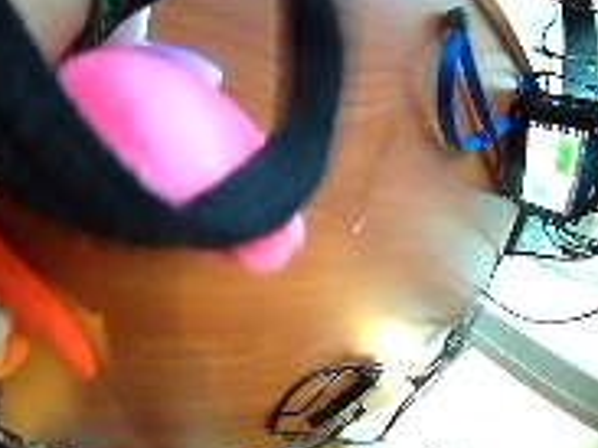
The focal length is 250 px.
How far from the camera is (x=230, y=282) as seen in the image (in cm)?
13.8

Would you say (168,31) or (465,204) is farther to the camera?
(465,204)

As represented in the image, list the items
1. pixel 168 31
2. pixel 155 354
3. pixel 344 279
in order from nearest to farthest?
pixel 168 31
pixel 155 354
pixel 344 279

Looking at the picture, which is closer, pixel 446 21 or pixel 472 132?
pixel 446 21

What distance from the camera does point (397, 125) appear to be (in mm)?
148

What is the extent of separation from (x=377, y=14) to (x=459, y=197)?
0.668ft

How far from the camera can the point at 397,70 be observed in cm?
13.0

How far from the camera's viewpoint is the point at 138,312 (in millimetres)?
119

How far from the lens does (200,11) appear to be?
0.235 feet

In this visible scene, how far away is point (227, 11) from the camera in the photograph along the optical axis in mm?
76

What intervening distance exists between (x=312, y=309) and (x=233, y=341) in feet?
0.20

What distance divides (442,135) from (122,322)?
25.9 cm

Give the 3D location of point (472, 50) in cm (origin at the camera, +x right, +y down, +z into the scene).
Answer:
(14.7, -13.4, 14.2)

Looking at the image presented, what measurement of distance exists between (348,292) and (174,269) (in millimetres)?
130

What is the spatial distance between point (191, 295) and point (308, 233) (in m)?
0.07

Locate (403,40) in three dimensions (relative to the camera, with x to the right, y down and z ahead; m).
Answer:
(0.070, -0.114, 0.122)

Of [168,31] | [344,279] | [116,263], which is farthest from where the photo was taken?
[344,279]

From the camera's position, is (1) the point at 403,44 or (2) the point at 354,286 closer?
(1) the point at 403,44

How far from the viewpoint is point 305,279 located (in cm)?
16.5

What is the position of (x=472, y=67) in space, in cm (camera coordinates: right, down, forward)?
(15.1, -12.5, 15.3)

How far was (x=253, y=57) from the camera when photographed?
0.09m

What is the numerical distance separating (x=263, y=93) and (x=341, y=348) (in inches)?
9.05

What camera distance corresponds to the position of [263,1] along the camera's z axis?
0.08m
